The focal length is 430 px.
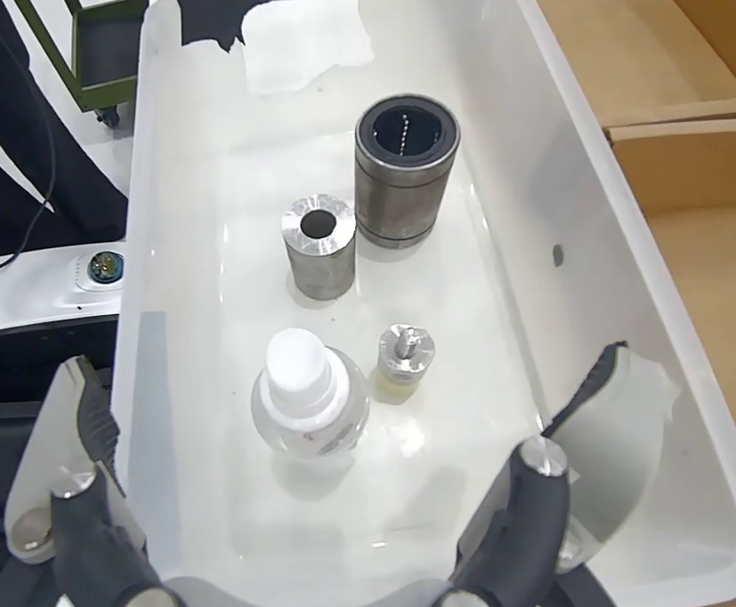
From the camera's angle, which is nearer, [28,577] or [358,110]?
[28,577]

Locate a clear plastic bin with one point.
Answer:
(572, 147)

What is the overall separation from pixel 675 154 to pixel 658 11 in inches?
8.79

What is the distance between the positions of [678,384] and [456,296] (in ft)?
0.422

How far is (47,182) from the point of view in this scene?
0.771m

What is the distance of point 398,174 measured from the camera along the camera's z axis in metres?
0.209

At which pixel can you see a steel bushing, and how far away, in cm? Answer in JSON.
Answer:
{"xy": [319, 245], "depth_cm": 21.0}

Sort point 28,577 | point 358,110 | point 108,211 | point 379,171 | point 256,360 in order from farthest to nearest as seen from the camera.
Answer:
1. point 108,211
2. point 358,110
3. point 256,360
4. point 379,171
5. point 28,577

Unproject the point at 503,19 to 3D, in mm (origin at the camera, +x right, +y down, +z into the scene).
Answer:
(70, -150, 234)

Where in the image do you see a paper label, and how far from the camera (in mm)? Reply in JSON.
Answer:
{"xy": [295, 44], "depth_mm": 249}

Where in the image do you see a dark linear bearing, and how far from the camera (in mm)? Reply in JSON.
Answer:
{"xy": [406, 173], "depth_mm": 208}

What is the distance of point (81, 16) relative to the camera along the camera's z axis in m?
1.118

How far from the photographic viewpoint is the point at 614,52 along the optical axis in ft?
1.118

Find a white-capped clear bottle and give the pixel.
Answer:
[307,400]

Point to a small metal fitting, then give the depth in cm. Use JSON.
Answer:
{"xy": [406, 362], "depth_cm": 19.1}

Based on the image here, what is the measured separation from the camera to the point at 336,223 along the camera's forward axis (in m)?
0.215

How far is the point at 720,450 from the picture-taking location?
129mm

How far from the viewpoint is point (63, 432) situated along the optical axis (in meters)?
0.084

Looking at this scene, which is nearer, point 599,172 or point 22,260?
point 599,172

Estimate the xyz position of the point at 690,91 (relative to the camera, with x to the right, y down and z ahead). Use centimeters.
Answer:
(23.5, -15.5, 32.5)

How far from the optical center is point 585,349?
0.192 m

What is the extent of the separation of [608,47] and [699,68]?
0.070 meters

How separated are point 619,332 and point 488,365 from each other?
0.265 feet
